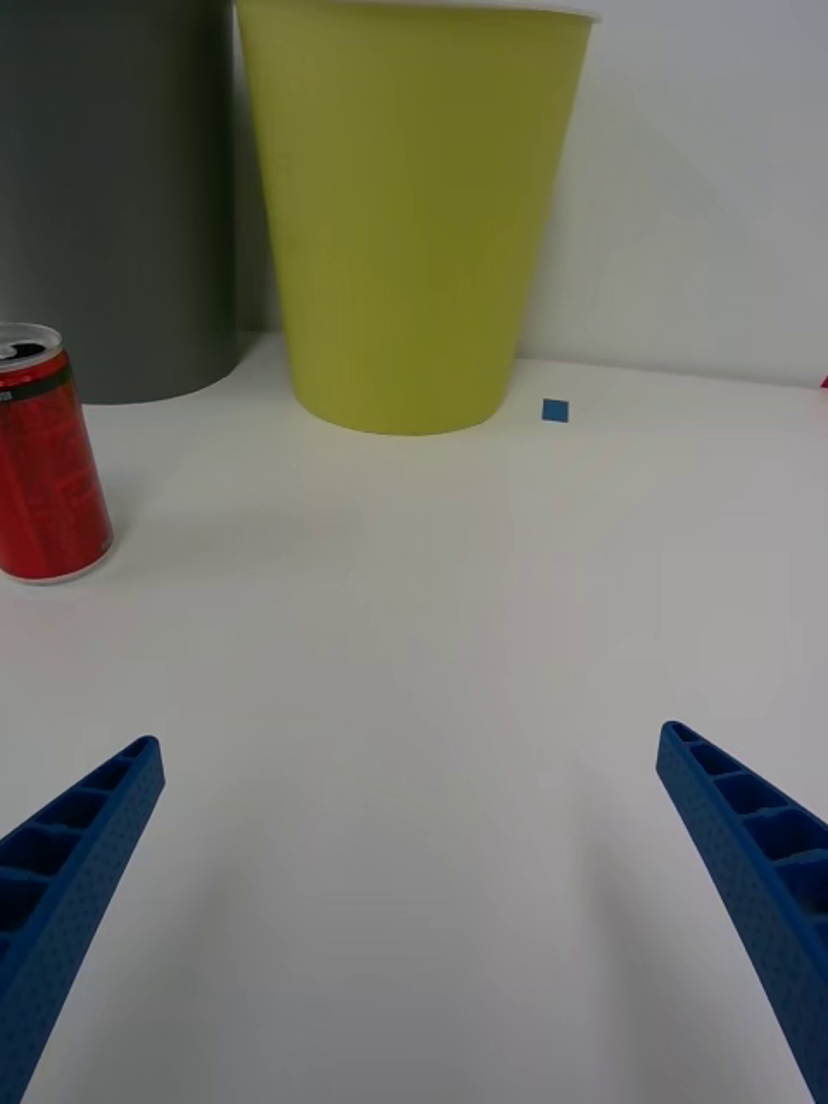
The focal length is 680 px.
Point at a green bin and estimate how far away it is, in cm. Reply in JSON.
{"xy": [416, 209], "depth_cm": 35.8}
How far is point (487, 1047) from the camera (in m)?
0.170
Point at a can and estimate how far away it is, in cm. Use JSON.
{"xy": [49, 457], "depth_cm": 27.5}
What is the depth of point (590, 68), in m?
0.461
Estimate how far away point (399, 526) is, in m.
0.361
